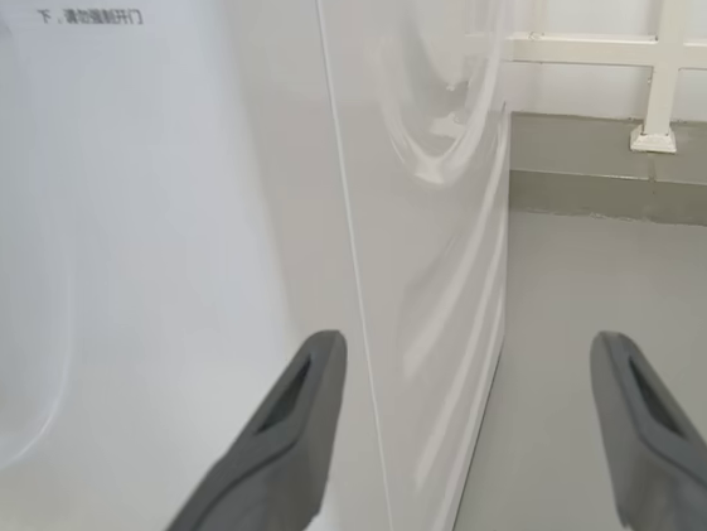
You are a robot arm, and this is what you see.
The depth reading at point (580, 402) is 657 mm.
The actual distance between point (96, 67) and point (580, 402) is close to 617 mm.
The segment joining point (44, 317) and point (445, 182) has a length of 217 mm.
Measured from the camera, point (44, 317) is 267 mm away.
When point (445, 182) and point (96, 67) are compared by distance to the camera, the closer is point (96, 67).
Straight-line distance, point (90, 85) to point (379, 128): 112 mm.
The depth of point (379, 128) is 252 mm.
